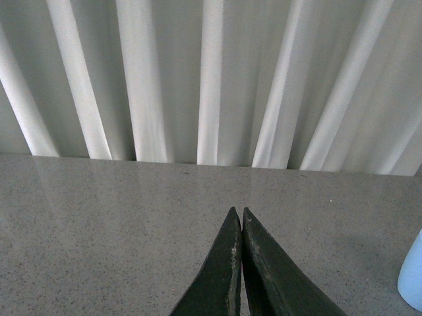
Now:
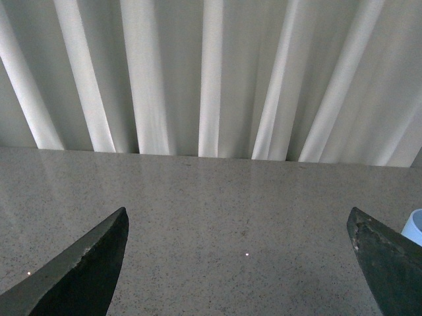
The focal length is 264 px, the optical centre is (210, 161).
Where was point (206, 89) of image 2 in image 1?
[205, 96]
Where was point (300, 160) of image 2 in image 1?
[301, 168]
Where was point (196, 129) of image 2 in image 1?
[195, 136]
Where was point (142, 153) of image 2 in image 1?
[139, 160]
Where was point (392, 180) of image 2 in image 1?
[396, 190]
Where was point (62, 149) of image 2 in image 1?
[56, 155]
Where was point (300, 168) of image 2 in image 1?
[301, 177]
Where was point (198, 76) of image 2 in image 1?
[197, 82]
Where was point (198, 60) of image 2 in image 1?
[197, 66]
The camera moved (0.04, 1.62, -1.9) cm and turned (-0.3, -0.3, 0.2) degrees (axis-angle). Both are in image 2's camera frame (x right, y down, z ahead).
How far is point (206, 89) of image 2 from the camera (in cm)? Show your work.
Match in image 1: (205, 96)
Lens distortion: small
With the camera's turn undone = (205, 96) rotated by (0.3, 0.3, -0.2) degrees = (206, 95)
Parallax in y = 95 - 89 = 6 px, too small to triangulate
Estimated depth: about 57.0 cm
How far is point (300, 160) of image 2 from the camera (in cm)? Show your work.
Match in image 1: (301, 168)
Lens distortion: small
With the camera's turn undone = (301, 168) rotated by (0.3, 0.3, -0.2) degrees = (303, 166)
Parallax in y = 166 - 160 = 6 px, too small to triangulate
Estimated depth: about 68.1 cm
